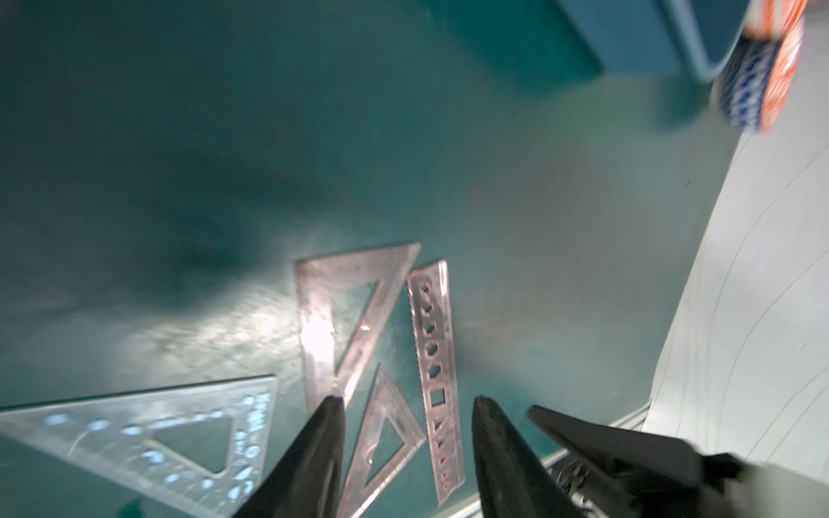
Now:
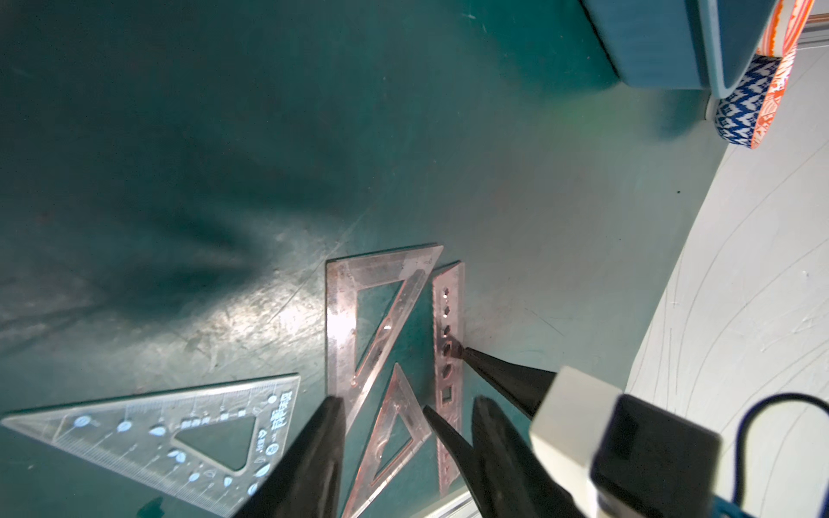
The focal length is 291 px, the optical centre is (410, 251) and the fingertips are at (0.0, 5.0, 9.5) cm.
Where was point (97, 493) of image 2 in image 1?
[75, 492]
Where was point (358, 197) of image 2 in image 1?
[325, 197]
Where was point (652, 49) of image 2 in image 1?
[625, 34]
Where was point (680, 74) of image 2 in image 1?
[657, 58]
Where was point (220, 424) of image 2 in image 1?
[196, 425]
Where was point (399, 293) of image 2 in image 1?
[376, 293]
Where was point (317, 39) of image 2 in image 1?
[268, 42]
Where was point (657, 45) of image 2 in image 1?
[629, 28]
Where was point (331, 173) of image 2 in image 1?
[293, 173]
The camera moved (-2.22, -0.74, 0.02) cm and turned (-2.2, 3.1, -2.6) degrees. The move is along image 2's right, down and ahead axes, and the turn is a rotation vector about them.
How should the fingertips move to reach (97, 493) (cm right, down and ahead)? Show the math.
Match in image 1: (75, 492)
Lens distortion: small
Corrected for the turn = (75, 492) rotated by (2.2, -3.1, 2.6) degrees = (36, 473)
Shift in x = 36 - 97 = -61 px
Pixels from centre = 36 - 410 = -374 px
Depth = (focal length · move right - pixels from centre · move ahead) / shift = (291 · (-2.22) - (-374) · 0.02) / (-61) = (-646.02 - (-7.48)) / (-61) = -638.54 / (-61) = 10.5 cm
Right of the camera ≈ -11.3 cm
Down from the camera ≈ 8.2 cm
From the fingertips = (right, down, depth) - fingertips = (-11.3, 8.2, 10.5) - (0.0, 5.0, 9.5) = (-11.3, 3.2, 1.0) cm
Is that point where the fingertips would close? no
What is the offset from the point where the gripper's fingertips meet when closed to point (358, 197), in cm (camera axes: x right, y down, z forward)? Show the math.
Match in image 1: (325, 197)
Lens distortion: small
Corrected for the turn = (325, 197) rotated by (2.2, -3.1, 2.6) degrees = (310, 180)
Shift in x = 310 - 358 = -48 px
Pixels from centre = 310 - 410 = -100 px
Depth = (focal length · move right - pixels from centre · move ahead) / shift = (291 · (-2.22) - (-100) · 0.02) / (-48) = (-646.02 - (-2)) / (-48) = -644.02 / (-48) = 13.4 cm
Right of the camera ≈ -2.4 cm
Down from the camera ≈ -2.3 cm
From the fingertips = (right, down, depth) - fingertips = (-2.4, -2.3, 13.4) - (0.0, 5.0, 9.5) = (-2.4, -7.3, 3.9) cm
Is that point where the fingertips would close? no
